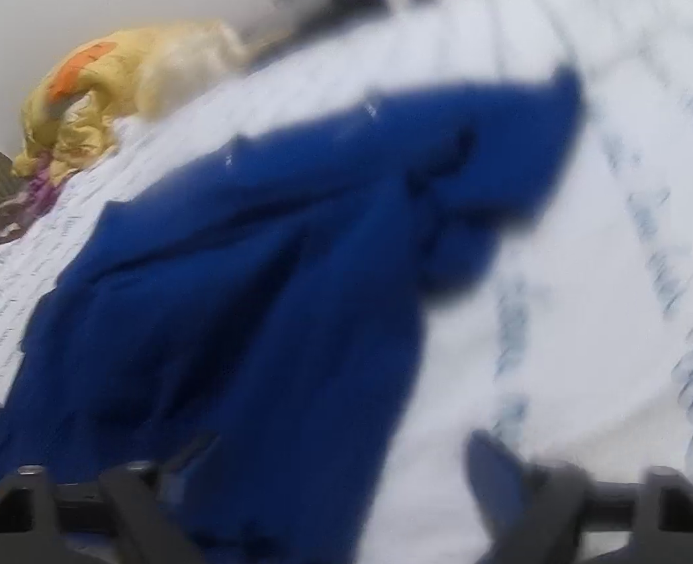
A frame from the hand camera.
What's the camera's distance to the spot at (x=459, y=555)? Use meters.
Answer: 0.132 meters
Can you estimate how far the spot at (x=485, y=429) is from the spot at (x=615, y=270)? Use meters.
Answer: 0.089 meters
I'm checking: the spot at (x=615, y=270) further than 0.5 meters from the camera? True or false?
Answer: False
Range to the spot at (x=273, y=367)? Use meters.
Answer: 0.218 meters
Depth of the spot at (x=619, y=293) from the viewer? Use meters.
Answer: 0.177 meters
Can you tell how far the spot at (x=485, y=429) is from the camera? Use meters.
Answer: 0.161 meters
How far off is the spot at (x=448, y=415) from the spot at (x=459, y=555)? Use meters.
Answer: 0.053 meters
What's the z-distance of the spot at (x=448, y=415) from the camera? Use meters.
Answer: 0.172 meters
